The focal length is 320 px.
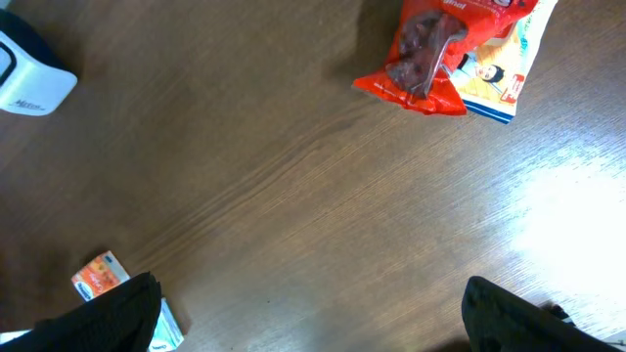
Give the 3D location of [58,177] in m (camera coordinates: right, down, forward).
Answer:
(-0.383, 0.003, 0.478)

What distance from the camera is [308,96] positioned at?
0.38 meters

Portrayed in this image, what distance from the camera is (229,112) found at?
15.97 inches

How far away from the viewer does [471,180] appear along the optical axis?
0.36 meters

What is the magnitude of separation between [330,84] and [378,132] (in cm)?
8.0

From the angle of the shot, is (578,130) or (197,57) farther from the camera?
(197,57)

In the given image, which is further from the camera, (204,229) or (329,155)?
(204,229)

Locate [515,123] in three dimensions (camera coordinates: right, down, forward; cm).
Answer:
(22.5, -5.7, 34.5)

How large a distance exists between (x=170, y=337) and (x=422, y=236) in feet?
1.27

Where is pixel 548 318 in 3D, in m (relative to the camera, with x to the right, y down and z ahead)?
(0.051, 0.031, 0.067)

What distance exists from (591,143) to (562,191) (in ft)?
0.19

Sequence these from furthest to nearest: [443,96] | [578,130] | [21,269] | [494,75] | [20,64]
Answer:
[21,269] → [20,64] → [578,130] → [494,75] → [443,96]

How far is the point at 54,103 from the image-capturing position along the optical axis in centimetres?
44.1

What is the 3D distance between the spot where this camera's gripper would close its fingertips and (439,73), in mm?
249

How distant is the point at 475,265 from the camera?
382 millimetres

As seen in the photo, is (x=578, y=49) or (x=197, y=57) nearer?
(x=578, y=49)

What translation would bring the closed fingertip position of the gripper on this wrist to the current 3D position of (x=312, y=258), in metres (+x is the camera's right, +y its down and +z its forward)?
(0.003, 0.076, 0.327)

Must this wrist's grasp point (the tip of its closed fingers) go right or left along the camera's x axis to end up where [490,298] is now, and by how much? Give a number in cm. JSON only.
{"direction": "right", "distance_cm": 4.7}

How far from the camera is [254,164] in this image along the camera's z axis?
1.352 ft

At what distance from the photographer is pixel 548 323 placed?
2.57 inches

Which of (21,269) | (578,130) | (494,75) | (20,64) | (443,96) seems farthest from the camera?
(21,269)

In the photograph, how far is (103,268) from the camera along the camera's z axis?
46.0 centimetres

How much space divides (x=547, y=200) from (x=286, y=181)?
0.30 m

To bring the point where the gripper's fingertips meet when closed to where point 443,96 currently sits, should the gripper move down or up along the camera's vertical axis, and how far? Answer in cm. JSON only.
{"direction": "up", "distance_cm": 10.3}

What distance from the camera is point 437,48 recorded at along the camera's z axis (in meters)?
0.27

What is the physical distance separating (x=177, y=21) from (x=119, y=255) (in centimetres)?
35.2

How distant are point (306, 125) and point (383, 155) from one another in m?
0.10
